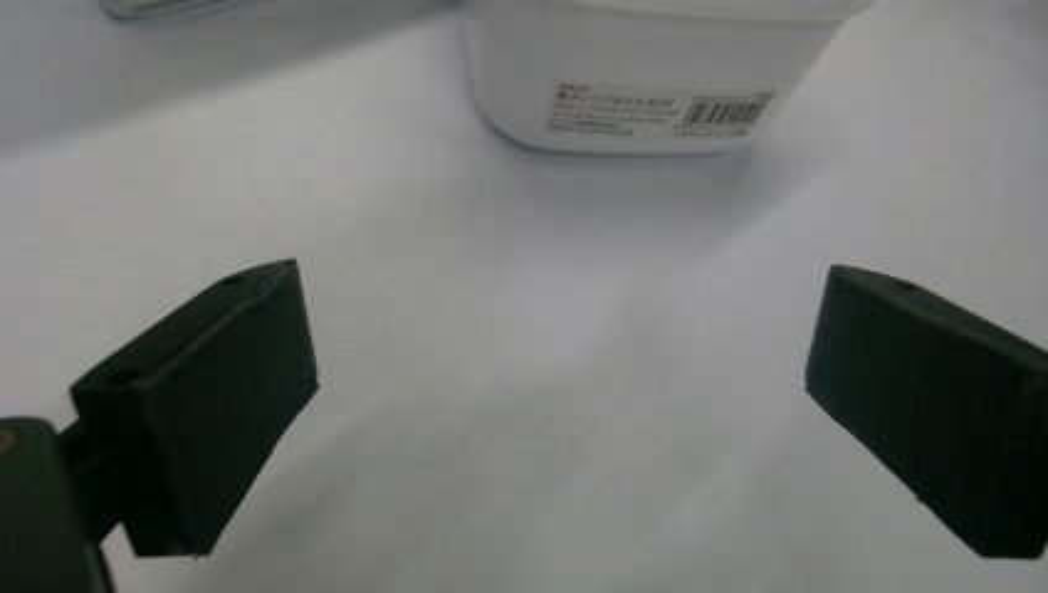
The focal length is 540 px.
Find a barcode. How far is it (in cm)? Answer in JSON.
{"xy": [718, 112], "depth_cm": 16.0}
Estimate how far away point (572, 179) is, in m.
0.172
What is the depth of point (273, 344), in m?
0.081
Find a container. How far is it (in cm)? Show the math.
Location: (638, 77)
Endpoints: (473, 76), (802, 76)
Span in pixels = 802 - 473 = 329 px
Physical span: about 9.7 cm
Distance from the camera = focal length * physical span / span in pixels = 540 * 9.7 / 329 = 15.9 cm
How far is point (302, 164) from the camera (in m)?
0.158
